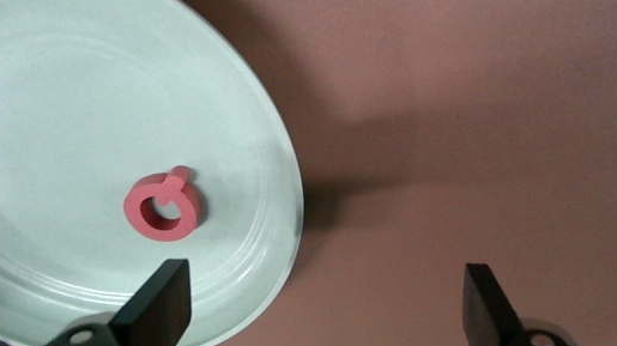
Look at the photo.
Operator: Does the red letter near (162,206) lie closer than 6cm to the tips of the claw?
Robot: Nope
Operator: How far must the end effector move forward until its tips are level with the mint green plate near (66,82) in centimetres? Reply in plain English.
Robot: I'd say 3.5cm.
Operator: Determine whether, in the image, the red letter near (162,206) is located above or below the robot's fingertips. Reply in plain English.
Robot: The red letter near (162,206) appears above the robot's fingertips in the image.
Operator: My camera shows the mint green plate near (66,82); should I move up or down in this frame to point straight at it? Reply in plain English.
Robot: Up in the wrist-cam view.
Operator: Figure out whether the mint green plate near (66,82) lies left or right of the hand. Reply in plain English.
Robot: Left, judging by the image.
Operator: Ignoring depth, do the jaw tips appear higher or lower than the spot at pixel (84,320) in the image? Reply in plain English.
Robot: In the image, the jaw tips appear higher than the spot at pixel (84,320).
